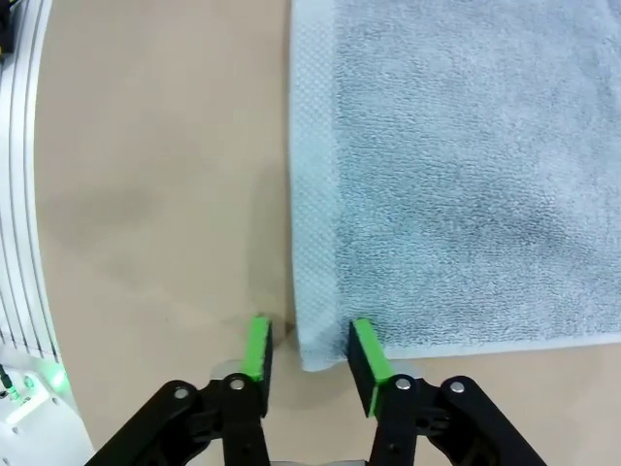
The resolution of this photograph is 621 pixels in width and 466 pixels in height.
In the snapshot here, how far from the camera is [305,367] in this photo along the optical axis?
15.6cm

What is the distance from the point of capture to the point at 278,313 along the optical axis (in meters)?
0.152

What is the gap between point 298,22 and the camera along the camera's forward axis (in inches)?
4.80

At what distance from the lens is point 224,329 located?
0.156m

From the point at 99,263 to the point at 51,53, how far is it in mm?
115

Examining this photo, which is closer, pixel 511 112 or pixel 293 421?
pixel 511 112

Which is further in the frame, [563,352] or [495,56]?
[563,352]

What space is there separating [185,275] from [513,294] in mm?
151

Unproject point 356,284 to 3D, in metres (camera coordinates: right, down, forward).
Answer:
(0.019, 0.019, 0.147)

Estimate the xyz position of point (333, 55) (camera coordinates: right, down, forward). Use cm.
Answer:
(0.8, -7.3, 12.5)

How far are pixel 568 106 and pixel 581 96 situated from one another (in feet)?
0.038

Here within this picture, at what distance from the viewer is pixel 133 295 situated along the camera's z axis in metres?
0.155

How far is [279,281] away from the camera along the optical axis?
14.9 cm

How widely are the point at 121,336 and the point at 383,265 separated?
136 mm

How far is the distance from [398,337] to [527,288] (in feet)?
0.218

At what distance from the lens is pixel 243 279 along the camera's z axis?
0.149 metres

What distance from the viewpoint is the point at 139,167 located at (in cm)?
14.0

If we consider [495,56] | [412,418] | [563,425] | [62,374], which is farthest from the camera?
[62,374]

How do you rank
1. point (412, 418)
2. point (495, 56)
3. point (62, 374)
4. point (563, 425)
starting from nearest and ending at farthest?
point (412, 418) < point (495, 56) < point (563, 425) < point (62, 374)

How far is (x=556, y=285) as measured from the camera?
0.468 feet

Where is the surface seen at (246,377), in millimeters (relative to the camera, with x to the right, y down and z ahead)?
(-21, 44, 108)

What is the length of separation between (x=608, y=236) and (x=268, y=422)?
20.5 centimetres
